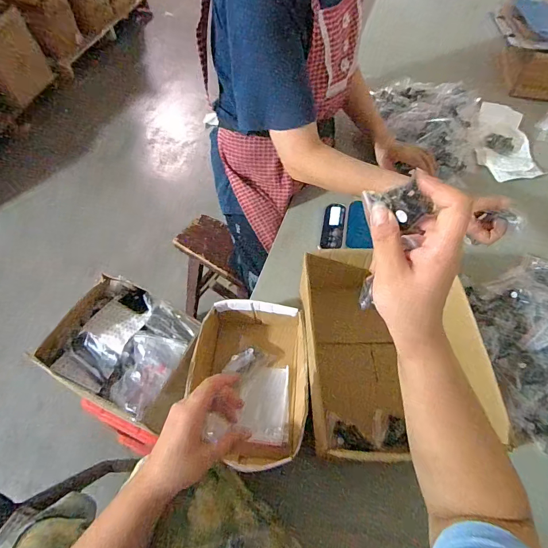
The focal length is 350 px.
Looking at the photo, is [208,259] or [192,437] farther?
[208,259]

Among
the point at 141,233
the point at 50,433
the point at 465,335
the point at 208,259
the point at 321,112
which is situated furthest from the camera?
the point at 141,233

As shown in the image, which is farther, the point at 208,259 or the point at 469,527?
the point at 208,259

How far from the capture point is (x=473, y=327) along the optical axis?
1.743ft

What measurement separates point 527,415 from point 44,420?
5.256 ft

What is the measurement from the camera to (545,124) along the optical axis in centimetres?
97.6

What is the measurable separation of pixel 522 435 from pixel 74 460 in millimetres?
1430

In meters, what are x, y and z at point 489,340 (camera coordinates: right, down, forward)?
(0.366, 0.114, 0.604)

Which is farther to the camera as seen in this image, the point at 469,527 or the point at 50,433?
the point at 50,433

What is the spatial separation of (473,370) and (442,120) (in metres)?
0.670

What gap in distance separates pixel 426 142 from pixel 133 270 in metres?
1.701

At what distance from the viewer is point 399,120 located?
949 mm

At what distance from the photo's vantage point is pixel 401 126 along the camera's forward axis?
0.928m

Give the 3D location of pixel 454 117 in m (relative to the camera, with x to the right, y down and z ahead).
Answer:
(0.459, -0.399, 0.905)

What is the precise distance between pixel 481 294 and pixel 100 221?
6.702 feet

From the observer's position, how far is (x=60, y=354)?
0.785 meters

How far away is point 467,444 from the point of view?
12.05 inches

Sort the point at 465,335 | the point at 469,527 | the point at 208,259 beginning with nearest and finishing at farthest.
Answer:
the point at 469,527, the point at 465,335, the point at 208,259

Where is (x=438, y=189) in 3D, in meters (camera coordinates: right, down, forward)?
(0.119, -0.061, 0.257)

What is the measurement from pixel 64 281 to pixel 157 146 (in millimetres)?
1068

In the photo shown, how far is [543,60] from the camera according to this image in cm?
100.1

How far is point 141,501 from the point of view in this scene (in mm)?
342

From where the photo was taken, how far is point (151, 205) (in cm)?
207.8
